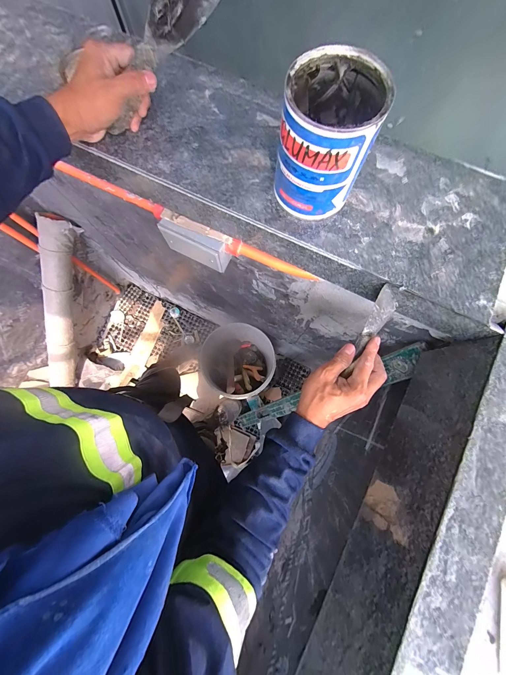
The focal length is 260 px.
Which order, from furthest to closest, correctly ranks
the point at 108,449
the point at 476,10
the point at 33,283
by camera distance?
the point at 33,283
the point at 476,10
the point at 108,449

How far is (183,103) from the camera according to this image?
0.383m

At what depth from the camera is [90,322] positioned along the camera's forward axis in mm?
1320

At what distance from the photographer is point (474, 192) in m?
0.353

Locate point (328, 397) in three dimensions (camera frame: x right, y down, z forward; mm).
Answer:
(99, 79, 337)

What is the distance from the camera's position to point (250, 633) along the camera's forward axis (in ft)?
2.328

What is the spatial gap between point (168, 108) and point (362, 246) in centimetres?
35.4

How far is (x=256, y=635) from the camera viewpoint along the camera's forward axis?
672mm

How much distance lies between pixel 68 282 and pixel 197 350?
2.135 feet

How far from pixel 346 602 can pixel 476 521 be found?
0.207m

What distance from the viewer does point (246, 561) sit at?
0.294 m

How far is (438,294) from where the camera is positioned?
1.047ft

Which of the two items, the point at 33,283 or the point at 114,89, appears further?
the point at 33,283

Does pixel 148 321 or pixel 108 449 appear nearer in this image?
pixel 108 449

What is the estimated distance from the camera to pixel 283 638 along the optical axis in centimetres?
56.0

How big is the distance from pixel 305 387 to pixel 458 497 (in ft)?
0.648

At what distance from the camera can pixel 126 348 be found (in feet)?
4.583

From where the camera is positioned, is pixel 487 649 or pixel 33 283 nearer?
pixel 487 649

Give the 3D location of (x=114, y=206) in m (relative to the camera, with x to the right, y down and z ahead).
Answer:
(-0.314, -0.297, 0.579)

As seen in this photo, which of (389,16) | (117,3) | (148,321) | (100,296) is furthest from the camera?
(148,321)

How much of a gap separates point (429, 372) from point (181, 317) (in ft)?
4.039

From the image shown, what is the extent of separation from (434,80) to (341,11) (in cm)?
19.7

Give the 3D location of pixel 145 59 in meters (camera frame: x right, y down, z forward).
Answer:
(-0.133, -0.344, 0.316)
